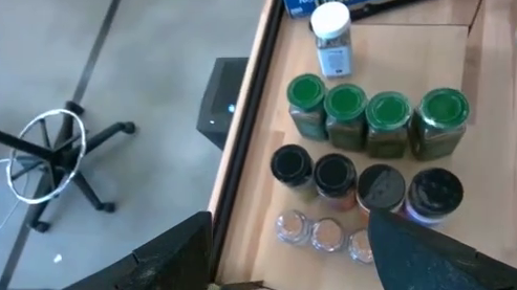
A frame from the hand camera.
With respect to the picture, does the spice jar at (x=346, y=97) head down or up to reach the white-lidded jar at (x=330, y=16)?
Up
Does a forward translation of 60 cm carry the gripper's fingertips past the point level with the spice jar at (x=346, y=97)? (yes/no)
Yes
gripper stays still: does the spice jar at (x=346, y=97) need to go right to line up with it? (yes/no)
No
